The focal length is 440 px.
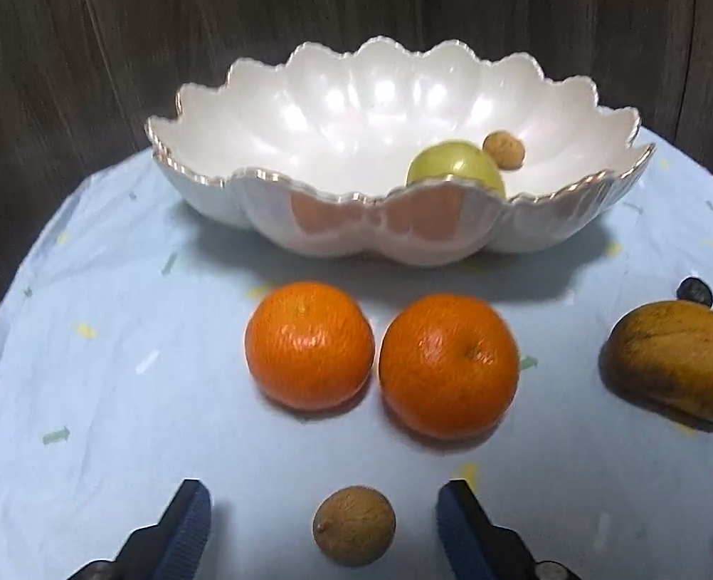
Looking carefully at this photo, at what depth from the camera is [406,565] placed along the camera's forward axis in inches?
4.21

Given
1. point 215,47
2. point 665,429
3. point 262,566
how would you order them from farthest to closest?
1. point 215,47
2. point 665,429
3. point 262,566

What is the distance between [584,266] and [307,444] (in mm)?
164

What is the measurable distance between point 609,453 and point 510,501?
0.04 metres

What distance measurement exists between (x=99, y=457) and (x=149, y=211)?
18.5 cm

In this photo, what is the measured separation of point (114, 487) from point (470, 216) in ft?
0.51

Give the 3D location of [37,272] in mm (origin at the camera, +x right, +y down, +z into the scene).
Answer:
(-202, -21, 228)

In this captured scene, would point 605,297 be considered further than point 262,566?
Yes

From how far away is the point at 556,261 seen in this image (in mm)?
210

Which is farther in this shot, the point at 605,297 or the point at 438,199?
the point at 605,297

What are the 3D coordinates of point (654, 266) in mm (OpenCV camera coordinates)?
(166, -21, 205)

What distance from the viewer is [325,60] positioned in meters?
0.33

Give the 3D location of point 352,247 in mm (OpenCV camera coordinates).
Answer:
(-1, -17, 172)

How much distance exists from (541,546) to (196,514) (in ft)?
0.33

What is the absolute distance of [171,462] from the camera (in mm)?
135

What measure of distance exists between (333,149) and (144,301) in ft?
0.58

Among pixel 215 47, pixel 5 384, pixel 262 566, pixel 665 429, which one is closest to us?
pixel 262 566

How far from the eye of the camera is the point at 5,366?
171mm

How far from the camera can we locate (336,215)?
5.94 inches

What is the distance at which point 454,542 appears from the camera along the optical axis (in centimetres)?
9.4

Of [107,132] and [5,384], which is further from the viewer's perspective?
[107,132]

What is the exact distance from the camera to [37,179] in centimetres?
35.0

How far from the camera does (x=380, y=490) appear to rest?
126 mm
